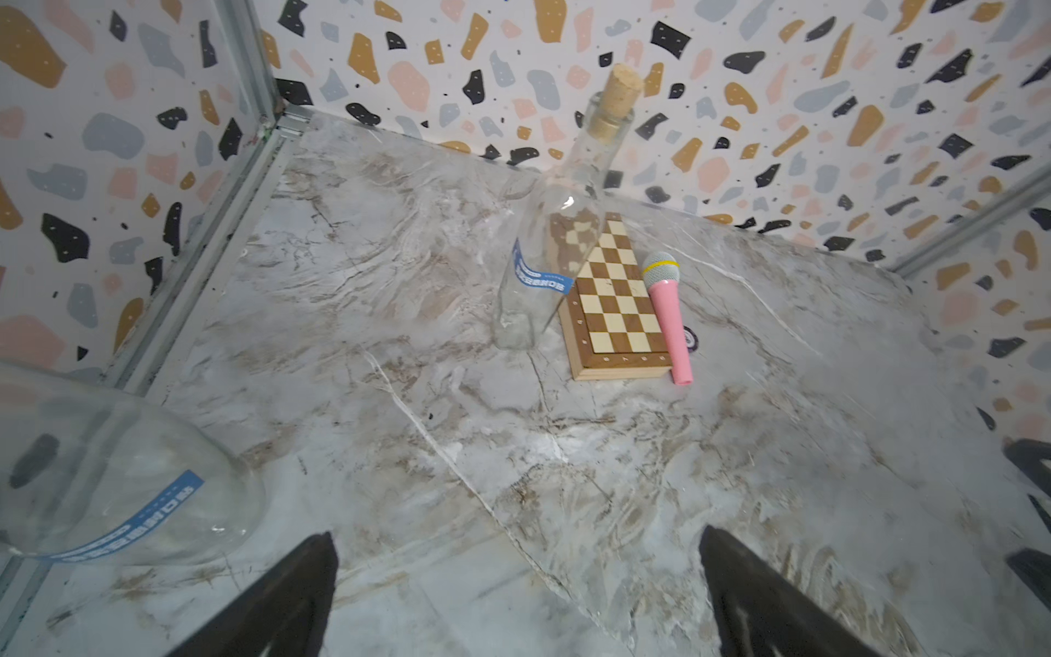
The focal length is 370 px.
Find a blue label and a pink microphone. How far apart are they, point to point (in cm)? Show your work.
Blue label: pixel (538, 279), depth ≈ 32.0 cm
Pink microphone: pixel (658, 268), depth ≈ 49.6 cm
Difference in the image plane ≈ 17.7 cm
Depth difference = 49.6 - 32.0 = 17.6 cm
Straight-line distance = √(difference in the image plane² + depth difference²) = √(17.7² + 17.6²) = 25.0 cm
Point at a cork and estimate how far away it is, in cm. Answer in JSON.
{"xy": [622, 90], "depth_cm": 21.4}
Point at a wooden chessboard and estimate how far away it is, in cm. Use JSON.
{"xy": [611, 329], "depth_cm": 44.3}
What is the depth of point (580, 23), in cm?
45.8
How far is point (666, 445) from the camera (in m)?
0.43
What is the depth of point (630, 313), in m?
0.46
